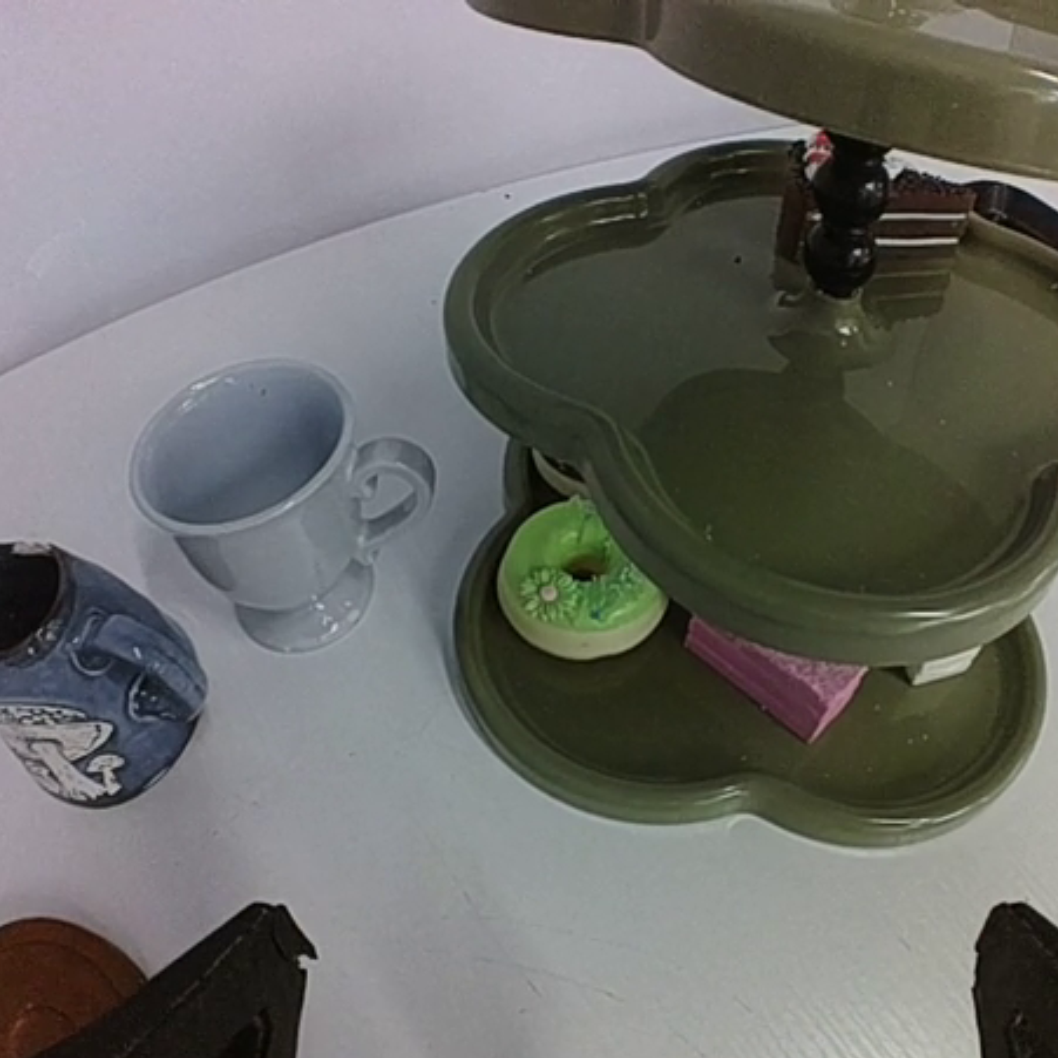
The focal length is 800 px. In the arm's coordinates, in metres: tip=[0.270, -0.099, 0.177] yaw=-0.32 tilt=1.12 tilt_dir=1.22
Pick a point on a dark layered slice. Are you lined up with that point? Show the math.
Dark layered slice: pixel (925, 216)
Spot straight below the gripper: (607, 1043)
Offset right in the picture ≈ 0.106 m
Offset up in the picture ≈ 0.245 m
Picture right, in the arm's axes = (cos(yaw), sin(yaw)) = (cos(-0.32), sin(-0.32)) = (0.949, -0.315)
Picture up, in the arm's axes = (-sin(yaw), cos(yaw)) = (0.315, 0.949)
Move = offset right * picture right + offset up * picture up = 0.106 * (0.949, -0.315) + 0.245 * (0.315, 0.949) = (0.178, 0.199) m
Goal = tip + move = (0.270, -0.099) + (0.178, 0.199) = (0.448, 0.100) m
Distance to move = sqrt(0.178^2 + 0.199^2) = 0.267 m
Lined up (within 0.02 m)? 0.267 >= 0.02, so no
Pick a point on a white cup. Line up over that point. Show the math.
White cup: pixel (263, 482)
Spot straight below the gripper: (607, 1043)
Offset right in the picture ≈ -0.150 m
Offset up in the picture ≈ 0.197 m
Picture right, in the arm's axes = (cos(yaw), sin(yaw)) = (cos(-0.32), sin(-0.32)) = (0.949, -0.315)
Picture up, in the arm's axes = (-sin(yaw), cos(yaw)) = (0.315, 0.949)
Move = offset right * picture right + offset up * picture up = -0.150 * (0.949, -0.315) + 0.197 * (0.315, 0.949) = (-0.080, 0.234) m
Goal = tip + move = (0.270, -0.099) + (-0.080, 0.234) = (0.190, 0.135) m
Distance to move = sqrt((-0.080)^2 + 0.234^2) = 0.247 m
Already lined up (within 0.02 m)? 0.247 >= 0.02, so no
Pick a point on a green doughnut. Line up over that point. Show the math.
Green doughnut: pixel (578, 575)
Spot straight below the gripper: (607, 1043)
Offset right in the picture ≈ -0.016 m
Offset up in the picture ≈ 0.181 m
Picture right, in the arm's axes = (cos(yaw), sin(yaw)) = (cos(-0.32), sin(-0.32)) = (0.949, -0.315)
Picture up, in the arm's axes = (-sin(yaw), cos(yaw)) = (0.315, 0.949)
Move = offset right * picture right + offset up * picture up = -0.016 * (0.949, -0.315) + 0.181 * (0.315, 0.949) = (0.042, 0.177) m
Goal = tip + move = (0.270, -0.099) + (0.042, 0.177) = (0.312, 0.078) m
Distance to move = sqrt(0.042^2 + 0.177^2) = 0.182 m
Already lined up (within 0.02 m)? 0.182 >= 0.02, so no
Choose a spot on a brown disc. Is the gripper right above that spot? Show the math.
Brown disc: pixel (17, 998)
Spot straight below the gripper: (607, 1043)
Offset right in the picture ≈ -0.221 m
Offset up in the picture ≈ -0.020 m (measured in the arm's xy plane; from this camera angle, the point appears above the landing spot)
Picture right, in the arm's axes = (cos(yaw), sin(yaw)) = (cos(-0.32), sin(-0.32)) = (0.949, -0.315)
Picture up, in the arm's axes = (-sin(yaw), cos(yaw)) = (0.315, 0.949)
Move = offset right * picture right + offset up * picture up = -0.221 * (0.949, -0.315) + (-0.020) * (0.315, 0.949) = (-0.216, 0.051) m
Goal = tip + move = (0.270, -0.099) + (-0.216, 0.051) = (0.054, -0.048) m
Distance to move = sqrt((-0.216)^2 + 0.051^2) = 0.222 m
Lined up (within 0.02 m)? 0.222 >= 0.02, so no
